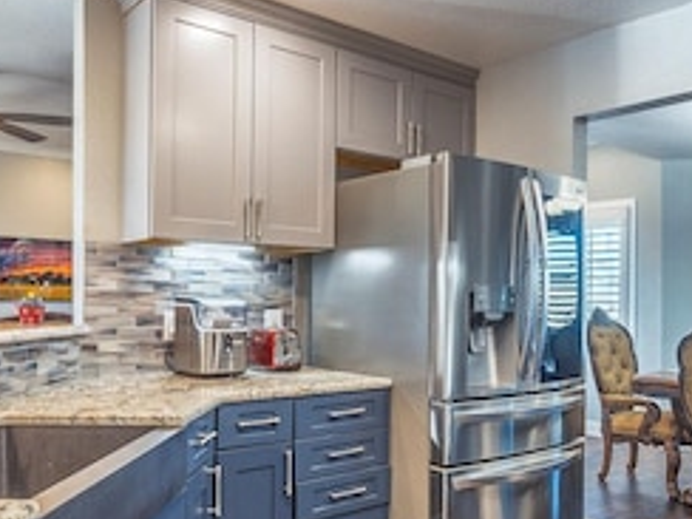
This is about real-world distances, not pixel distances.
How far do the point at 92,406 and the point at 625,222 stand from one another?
5.11m

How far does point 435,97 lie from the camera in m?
3.70

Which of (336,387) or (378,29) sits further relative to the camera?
(378,29)

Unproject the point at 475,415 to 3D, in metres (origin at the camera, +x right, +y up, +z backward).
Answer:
(0.50, -0.60, -2.68)

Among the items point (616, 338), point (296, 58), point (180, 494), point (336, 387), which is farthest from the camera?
point (616, 338)

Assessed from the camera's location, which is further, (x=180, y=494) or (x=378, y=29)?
(x=378, y=29)

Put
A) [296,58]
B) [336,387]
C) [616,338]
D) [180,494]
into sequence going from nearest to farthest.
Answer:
[180,494]
[336,387]
[296,58]
[616,338]

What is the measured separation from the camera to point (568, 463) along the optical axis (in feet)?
9.70

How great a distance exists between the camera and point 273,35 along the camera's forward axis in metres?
3.11

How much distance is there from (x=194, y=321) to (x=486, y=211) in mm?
1234

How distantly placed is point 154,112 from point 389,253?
3.44ft

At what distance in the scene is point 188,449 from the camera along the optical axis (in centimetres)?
206

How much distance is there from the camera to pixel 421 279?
8.93 feet

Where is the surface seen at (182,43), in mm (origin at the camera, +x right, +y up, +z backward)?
(-618, 826, -2886)

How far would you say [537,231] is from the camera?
2868mm

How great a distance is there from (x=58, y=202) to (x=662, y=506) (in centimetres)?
539

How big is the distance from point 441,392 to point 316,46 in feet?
5.31

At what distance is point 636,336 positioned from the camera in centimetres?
605

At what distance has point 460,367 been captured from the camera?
2662 millimetres

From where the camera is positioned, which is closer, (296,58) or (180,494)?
(180,494)

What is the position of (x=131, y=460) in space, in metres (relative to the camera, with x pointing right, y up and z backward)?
(-0.45, -0.43, -1.53)

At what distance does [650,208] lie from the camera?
6.10 m

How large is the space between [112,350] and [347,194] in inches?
45.7
